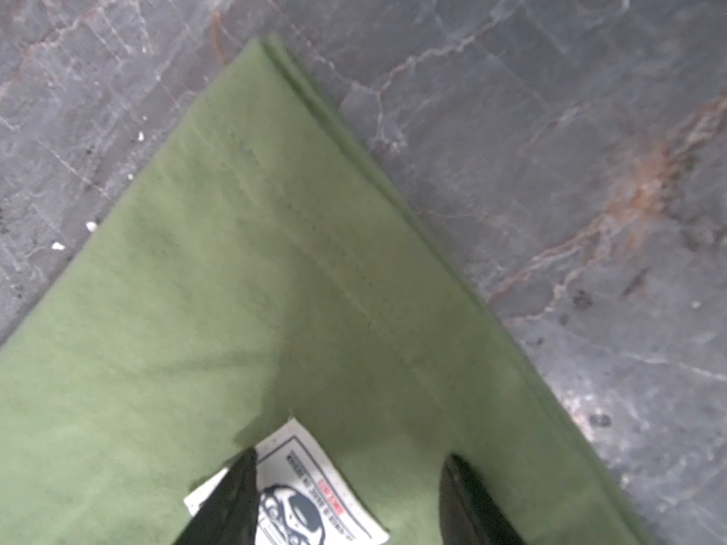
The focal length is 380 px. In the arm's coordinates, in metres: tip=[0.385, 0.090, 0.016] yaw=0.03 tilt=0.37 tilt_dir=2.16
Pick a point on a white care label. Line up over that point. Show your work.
White care label: pixel (316, 527)
Going straight down, the gripper lands at: (352, 457)
Offset right in the image ≈ -0.010 m
Offset up in the image ≈ -0.022 m
Image right, in the arm's axes = (cos(yaw), sin(yaw)) = (cos(0.03), sin(0.03)) = (1.000, 0.030)
Image up, in the arm's axes = (-sin(yaw), cos(yaw)) = (-0.030, 1.000)
Move = offset right × image right + offset up × image up = -0.010 × (1.000, 0.030) + (-0.022) × (-0.030, 1.000) = (-0.009, -0.022) m
Target = tip + move = (0.385, 0.090) + (-0.009, -0.022) = (0.376, 0.068) m
Distance to move = √((-0.009)² + (-0.022)²) = 0.024 m
Lined up before moving (within 0.02 m)? 0.024 ≥ 0.02, so no
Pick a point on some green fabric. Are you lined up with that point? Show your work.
Green fabric: pixel (260, 294)
Going straight down, the gripper lands at: (352, 457)
Offset right in the image ≈ -0.025 m
Offset up in the image ≈ 0.041 m
Image right, in the arm's axes = (cos(yaw), sin(yaw)) = (cos(0.03), sin(0.03)) = (1.000, 0.030)
Image up, in the arm's axes = (-sin(yaw), cos(yaw)) = (-0.030, 1.000)
Move = offset right × image right + offset up × image up = -0.025 × (1.000, 0.030) + 0.041 × (-0.030, 1.000) = (-0.026, 0.040) m
Target = tip + move = (0.385, 0.090) + (-0.026, 0.040) = (0.359, 0.130) m
Distance to move = √((-0.026)² + 0.040²) = 0.048 m
Lined up (within 0.02 m)? 0.048 ≥ 0.02, so no
